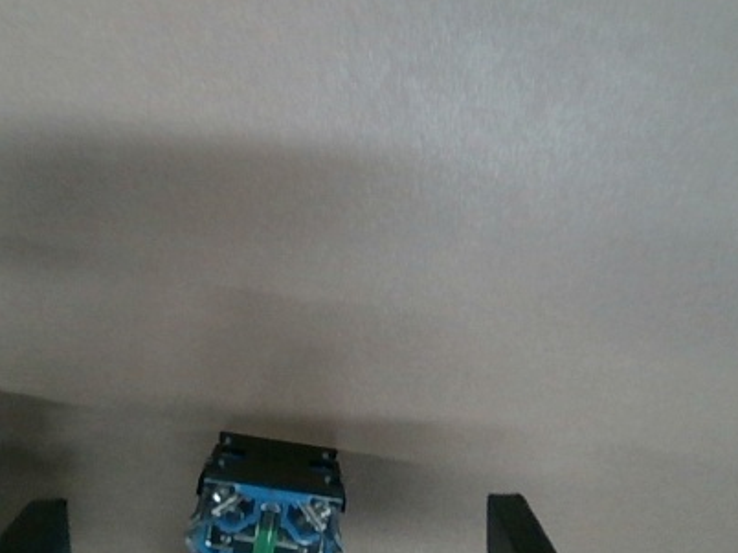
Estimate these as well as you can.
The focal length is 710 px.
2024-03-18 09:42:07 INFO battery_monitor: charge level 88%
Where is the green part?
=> The green part is in the middle of the blue section, below the black top.
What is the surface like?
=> It is a plain, greyish-beige surface with soft shadows across it.
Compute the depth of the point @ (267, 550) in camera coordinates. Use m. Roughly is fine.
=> 0.17
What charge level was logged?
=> The logged charge level was 88%.
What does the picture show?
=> A black and blue device with a clear casing and a green part sits on a plain greyish-beige surface, near two dark gripper fingers at the bottom edge.
